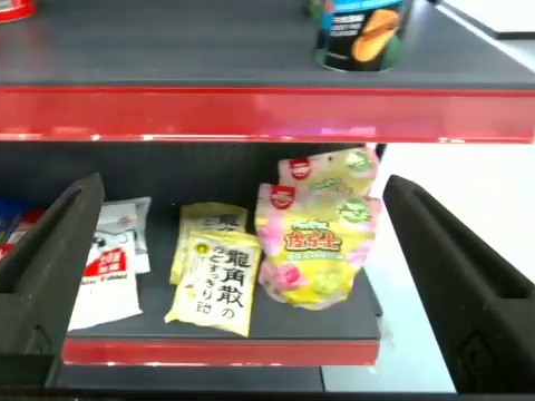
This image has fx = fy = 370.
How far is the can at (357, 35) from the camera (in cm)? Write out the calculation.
Actual span ≈ 5.9 cm
Edge pixels: (318, 35), (400, 35)
Span in the image = 400 - 318 = 82 px
Distance = focal length × actual span / span in the image = 370 × 5.9 / 82 = 26.6 cm
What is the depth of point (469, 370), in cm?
8.2
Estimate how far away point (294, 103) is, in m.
0.276
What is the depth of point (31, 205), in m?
0.776
